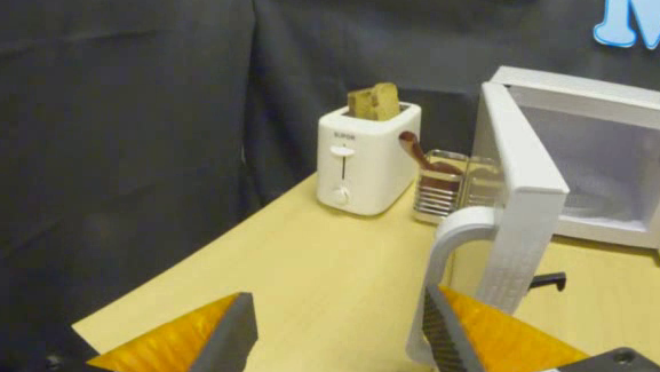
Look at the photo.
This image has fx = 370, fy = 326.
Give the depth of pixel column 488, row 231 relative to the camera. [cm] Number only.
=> 18.4
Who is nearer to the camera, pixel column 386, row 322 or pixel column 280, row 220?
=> pixel column 386, row 322
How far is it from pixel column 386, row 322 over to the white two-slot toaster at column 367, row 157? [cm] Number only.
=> 28.7
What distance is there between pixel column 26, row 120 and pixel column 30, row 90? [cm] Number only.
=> 6.1
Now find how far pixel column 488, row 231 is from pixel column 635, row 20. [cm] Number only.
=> 91.4
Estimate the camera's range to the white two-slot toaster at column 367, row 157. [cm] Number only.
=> 56.3
